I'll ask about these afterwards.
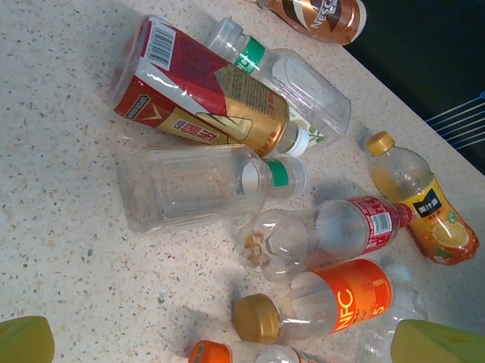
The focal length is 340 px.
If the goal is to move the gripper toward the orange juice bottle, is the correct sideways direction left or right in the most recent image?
Right.
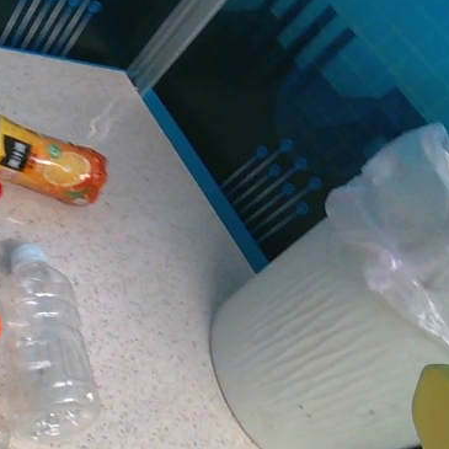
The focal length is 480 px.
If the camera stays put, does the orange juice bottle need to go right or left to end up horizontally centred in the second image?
Right.
